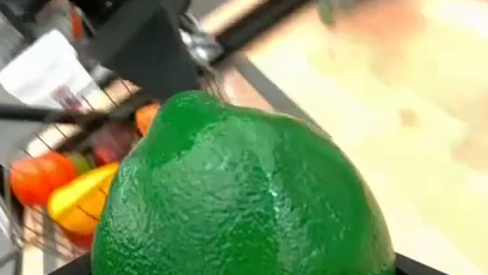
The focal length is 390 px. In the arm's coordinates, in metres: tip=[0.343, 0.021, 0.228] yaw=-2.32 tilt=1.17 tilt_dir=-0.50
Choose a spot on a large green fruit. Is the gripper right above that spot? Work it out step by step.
Large green fruit: pixel (245, 256)
Where the gripper would land: (234, 258)
Offset right in the picture ≈ 0.017 m
Offset up in the picture ≈ -0.024 m
Picture right, in the arm's axes = (cos(yaw), sin(yaw)) = (cos(-2.32), sin(-2.32)) = (-0.681, -0.732)
Picture up, in the arm's axes = (-sin(yaw), cos(yaw)) = (0.732, -0.681)
Move = offset right · picture right + offset up · picture up = 0.017 · (-0.681, -0.732) + (-0.024) · (0.732, -0.681) = (-0.029, 0.004) m
New position = tip + move = (0.343, 0.021) + (-0.029, 0.004) = (0.314, 0.025) m
Length of the move = √((-0.029)² + 0.004²) = 0.029 m
Lined up (within 0.02 m)? 0.029 ≥ 0.02, so no
